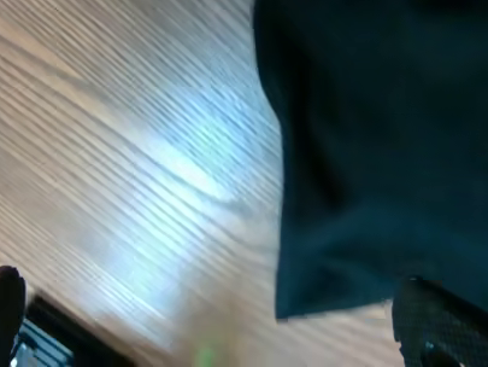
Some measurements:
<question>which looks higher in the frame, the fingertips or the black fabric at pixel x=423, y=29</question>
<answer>In the frame, the black fabric at pixel x=423, y=29 appears higher than the fingertips.</answer>
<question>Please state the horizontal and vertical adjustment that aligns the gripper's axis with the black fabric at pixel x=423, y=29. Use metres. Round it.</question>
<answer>It's 0.07 metres to the right and 0.05 metres up.</answer>
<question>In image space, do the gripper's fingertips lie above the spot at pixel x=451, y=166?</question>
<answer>No.</answer>
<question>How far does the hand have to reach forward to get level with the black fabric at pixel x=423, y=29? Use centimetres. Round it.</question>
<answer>I'd say 6 centimetres.</answer>
